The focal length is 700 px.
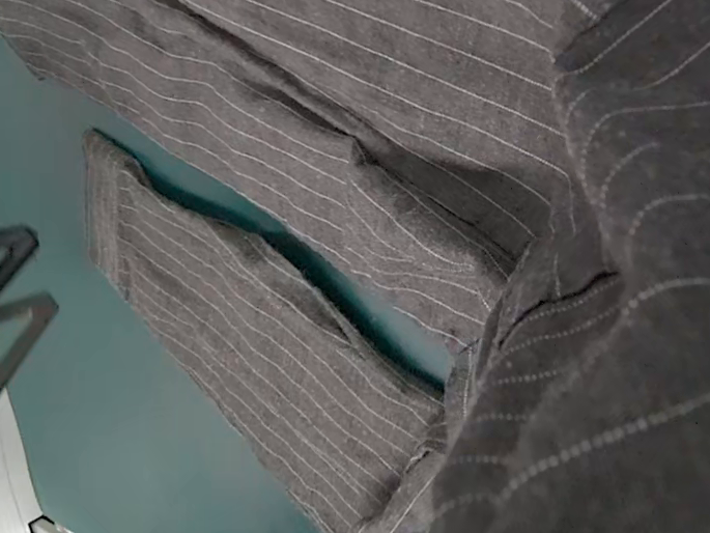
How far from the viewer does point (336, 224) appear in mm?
321

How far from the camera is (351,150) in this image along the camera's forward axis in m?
0.299

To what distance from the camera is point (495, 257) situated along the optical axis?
0.260 meters

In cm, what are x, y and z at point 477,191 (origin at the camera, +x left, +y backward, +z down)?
(-4.8, -26.1, -2.8)

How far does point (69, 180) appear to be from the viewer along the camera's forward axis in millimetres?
519

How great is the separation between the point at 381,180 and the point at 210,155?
0.123m

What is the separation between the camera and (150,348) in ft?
1.624

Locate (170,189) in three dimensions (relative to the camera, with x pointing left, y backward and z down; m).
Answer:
(0.106, -0.422, -0.045)

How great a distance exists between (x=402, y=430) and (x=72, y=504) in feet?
1.605

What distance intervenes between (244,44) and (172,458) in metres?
0.296

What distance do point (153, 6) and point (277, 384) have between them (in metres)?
0.203

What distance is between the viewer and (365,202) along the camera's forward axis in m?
0.303

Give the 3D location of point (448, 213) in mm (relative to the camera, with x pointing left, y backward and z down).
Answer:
(-38, -274, -21)

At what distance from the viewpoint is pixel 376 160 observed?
0.965 feet

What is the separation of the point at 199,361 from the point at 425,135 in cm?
22.8

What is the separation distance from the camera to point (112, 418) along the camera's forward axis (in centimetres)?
57.6

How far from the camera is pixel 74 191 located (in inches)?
20.38
